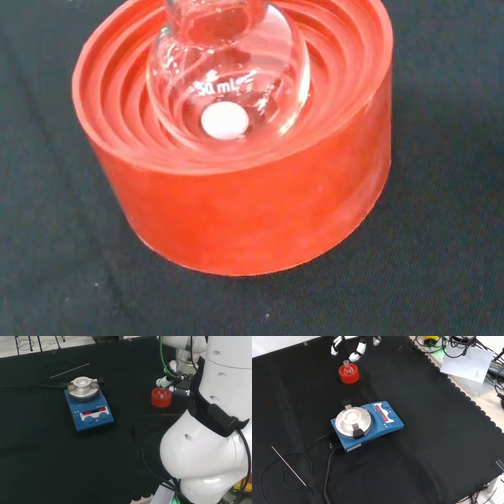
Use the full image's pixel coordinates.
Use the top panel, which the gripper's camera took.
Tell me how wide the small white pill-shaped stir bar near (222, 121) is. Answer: about 1.3 cm
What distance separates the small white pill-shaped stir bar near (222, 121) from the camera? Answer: about 17.9 cm
